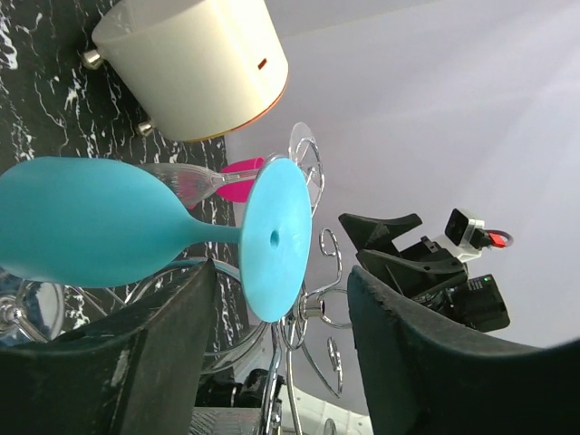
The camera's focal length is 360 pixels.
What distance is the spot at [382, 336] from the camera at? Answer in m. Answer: 0.096m
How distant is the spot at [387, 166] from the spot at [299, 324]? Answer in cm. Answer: 64.8cm
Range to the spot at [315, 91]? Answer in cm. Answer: 87.9cm
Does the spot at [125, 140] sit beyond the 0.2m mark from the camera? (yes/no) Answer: Yes
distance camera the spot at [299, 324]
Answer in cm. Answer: 25.5cm
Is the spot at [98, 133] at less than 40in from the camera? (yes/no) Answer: Yes
